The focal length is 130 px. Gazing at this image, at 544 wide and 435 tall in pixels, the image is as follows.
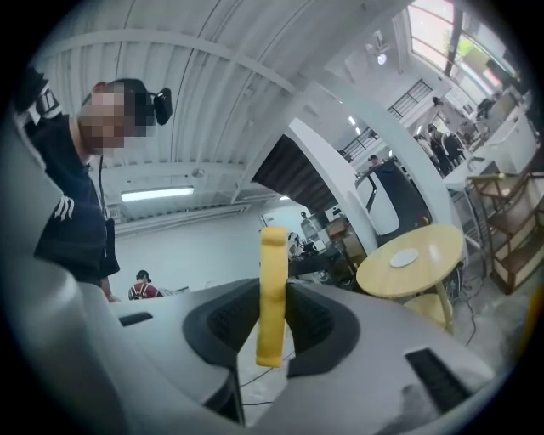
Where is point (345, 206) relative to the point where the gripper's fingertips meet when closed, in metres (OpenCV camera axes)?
(0.867, -0.151, 1.285)

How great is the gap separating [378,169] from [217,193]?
306.2cm

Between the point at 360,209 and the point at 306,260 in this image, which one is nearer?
the point at 306,260

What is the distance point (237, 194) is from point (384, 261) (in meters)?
2.781

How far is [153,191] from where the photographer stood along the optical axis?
1.427 metres

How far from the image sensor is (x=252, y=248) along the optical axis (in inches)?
134.45

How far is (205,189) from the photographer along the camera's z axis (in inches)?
98.60

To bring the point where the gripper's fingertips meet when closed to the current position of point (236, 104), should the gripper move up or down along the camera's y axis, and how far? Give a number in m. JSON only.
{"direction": "up", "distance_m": 1.472}

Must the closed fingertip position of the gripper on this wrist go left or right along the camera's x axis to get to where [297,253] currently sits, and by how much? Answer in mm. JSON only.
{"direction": "right", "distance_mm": 284}

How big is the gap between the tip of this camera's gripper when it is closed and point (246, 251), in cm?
337.5

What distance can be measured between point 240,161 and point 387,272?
8.416 ft

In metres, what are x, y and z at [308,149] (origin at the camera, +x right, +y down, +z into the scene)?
(0.481, -0.892, 1.587)

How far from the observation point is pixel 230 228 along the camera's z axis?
3365 mm

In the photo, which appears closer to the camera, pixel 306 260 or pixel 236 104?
pixel 306 260

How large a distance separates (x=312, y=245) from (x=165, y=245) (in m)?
2.962

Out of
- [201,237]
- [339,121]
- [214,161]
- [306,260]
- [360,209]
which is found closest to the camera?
[306,260]

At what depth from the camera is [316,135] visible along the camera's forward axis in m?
2.767

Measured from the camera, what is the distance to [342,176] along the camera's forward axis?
1.897m

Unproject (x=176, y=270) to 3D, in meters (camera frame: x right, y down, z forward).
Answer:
(-2.008, 1.162, 2.194)

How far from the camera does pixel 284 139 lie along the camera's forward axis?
82.65 inches

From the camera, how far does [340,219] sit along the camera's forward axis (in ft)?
6.040

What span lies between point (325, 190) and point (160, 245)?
4004mm

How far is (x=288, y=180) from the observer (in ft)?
9.374

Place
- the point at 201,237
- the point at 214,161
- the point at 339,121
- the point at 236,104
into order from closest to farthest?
the point at 236,104, the point at 214,161, the point at 201,237, the point at 339,121

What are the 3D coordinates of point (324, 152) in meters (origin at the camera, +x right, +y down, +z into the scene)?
(0.934, -1.132, 2.090)

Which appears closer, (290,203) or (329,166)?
(329,166)

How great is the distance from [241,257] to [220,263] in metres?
0.561
